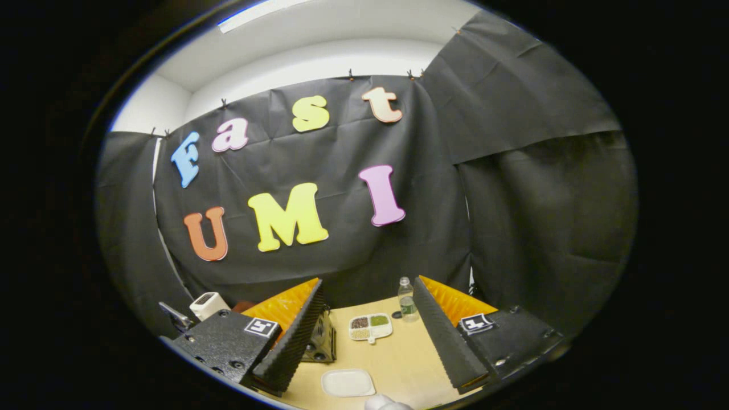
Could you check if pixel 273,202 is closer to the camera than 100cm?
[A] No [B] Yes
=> B
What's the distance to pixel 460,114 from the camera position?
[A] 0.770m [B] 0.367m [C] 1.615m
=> A
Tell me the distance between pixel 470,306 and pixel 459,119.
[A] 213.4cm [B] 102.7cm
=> B
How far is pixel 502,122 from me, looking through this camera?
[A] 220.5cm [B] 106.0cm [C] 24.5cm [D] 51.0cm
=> D
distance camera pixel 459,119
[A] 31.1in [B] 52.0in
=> A
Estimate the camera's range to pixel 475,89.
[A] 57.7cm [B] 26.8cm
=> A
